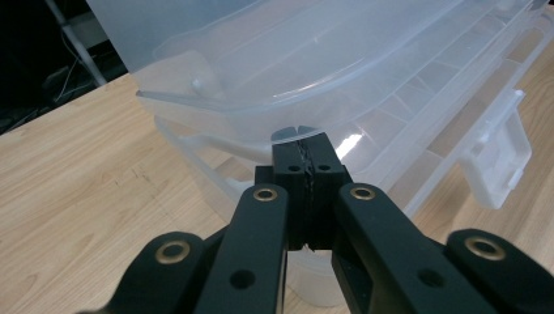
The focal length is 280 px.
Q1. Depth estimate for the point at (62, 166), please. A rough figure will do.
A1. Looks like 13 in.

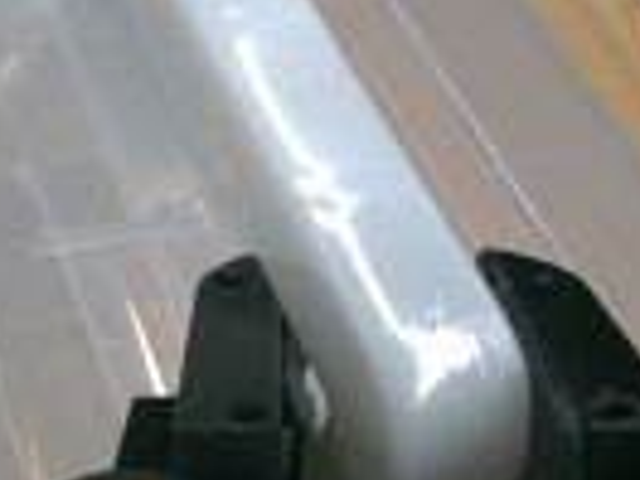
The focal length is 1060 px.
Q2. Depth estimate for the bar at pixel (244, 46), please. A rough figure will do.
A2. Looks like 4 in.

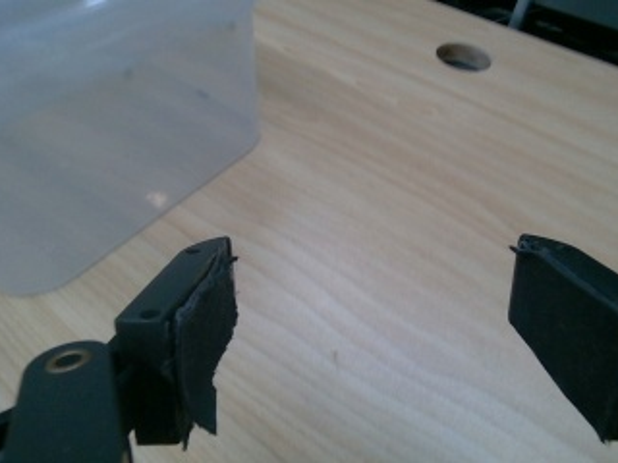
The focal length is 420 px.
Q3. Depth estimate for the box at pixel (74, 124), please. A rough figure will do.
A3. Looks like 7 in.

